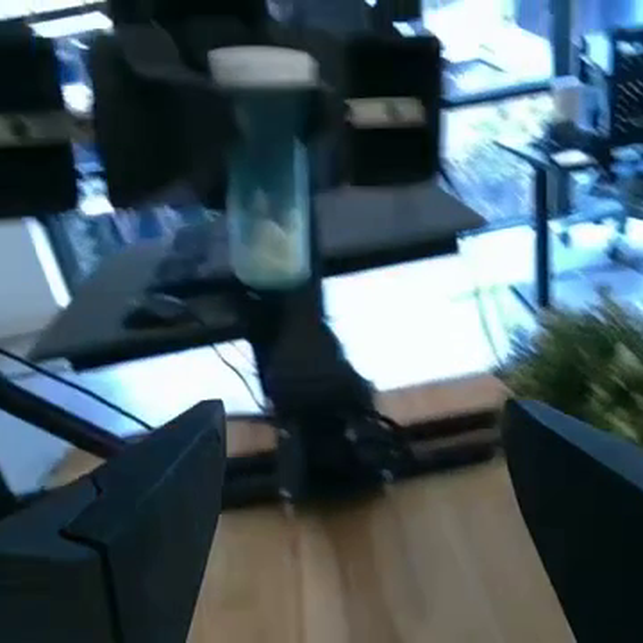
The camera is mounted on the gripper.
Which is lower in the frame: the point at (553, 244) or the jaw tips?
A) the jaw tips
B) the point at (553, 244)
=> A
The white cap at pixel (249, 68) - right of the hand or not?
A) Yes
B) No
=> B
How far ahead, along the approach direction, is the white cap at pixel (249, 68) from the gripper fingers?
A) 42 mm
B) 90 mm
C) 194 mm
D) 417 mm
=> B
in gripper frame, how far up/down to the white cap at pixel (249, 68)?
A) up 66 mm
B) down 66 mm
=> A
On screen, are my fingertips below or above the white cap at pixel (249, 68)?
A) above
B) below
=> B
